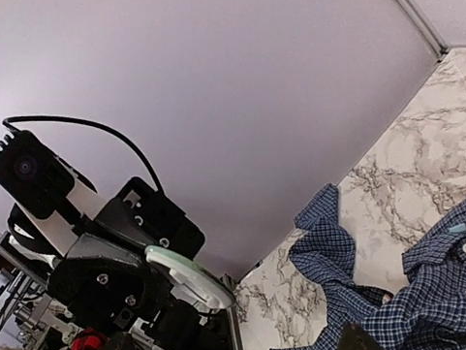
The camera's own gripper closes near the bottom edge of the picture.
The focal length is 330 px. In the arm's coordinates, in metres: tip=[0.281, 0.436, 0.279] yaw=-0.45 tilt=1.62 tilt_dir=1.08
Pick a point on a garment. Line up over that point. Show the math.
Garment: at (465, 328)
Going straight down, the gripper lands: below the picture
Gap right in the picture ~ 0.054 m
Gap up in the picture ~ 0.061 m
Picture right, in the arm's axes = (cos(yaw), sin(yaw)) = (cos(-0.45), sin(-0.45)) = (0.900, -0.435)
Picture up, in the arm's axes = (-sin(yaw), cos(yaw)) = (0.435, 0.900)
Move = gap right * picture right + gap up * picture up = 0.054 * (0.900, -0.435) + 0.061 * (0.435, 0.900) = (0.075, 0.031) m
Target = tip + move = (0.281, 0.436) + (0.075, 0.031) = (0.356, 0.467) m
Distance to move = sqrt(0.075**2 + 0.031**2) = 0.081 m
Lined up already (within 0.02 m)? 0.081 >= 0.02, so no
